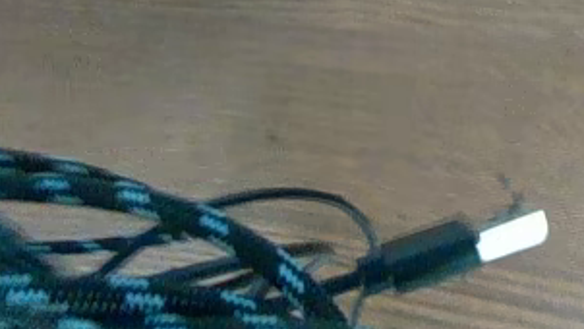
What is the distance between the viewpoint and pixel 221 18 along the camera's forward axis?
425 millimetres

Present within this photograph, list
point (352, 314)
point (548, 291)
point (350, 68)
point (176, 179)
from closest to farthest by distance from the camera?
point (548, 291)
point (352, 314)
point (350, 68)
point (176, 179)

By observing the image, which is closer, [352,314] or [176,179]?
[352,314]

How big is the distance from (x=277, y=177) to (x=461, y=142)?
11.3 centimetres

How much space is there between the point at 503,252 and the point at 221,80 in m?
0.21

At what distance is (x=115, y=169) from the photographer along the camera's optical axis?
435mm

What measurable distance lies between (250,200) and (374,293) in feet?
0.32

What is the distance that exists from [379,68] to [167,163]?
149 millimetres

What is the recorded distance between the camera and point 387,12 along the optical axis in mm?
381

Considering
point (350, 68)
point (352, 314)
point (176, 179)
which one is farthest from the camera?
point (176, 179)

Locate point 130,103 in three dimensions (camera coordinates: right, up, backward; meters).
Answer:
(-0.103, 0.040, -0.439)

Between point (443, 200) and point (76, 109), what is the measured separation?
0.26 m

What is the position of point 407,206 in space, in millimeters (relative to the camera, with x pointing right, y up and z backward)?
(67, -24, -355)

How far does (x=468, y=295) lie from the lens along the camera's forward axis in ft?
1.09

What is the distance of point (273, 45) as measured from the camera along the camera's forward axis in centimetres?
40.6

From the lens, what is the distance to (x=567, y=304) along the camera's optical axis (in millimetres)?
311

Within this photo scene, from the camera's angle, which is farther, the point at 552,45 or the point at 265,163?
the point at 265,163

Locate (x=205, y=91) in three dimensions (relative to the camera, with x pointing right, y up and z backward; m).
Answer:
(-0.052, 0.046, -0.419)

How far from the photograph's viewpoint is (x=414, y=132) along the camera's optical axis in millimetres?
360

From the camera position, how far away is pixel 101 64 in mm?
454

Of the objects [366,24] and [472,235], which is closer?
[472,235]

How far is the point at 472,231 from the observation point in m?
0.34

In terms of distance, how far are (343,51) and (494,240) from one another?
0.15 metres
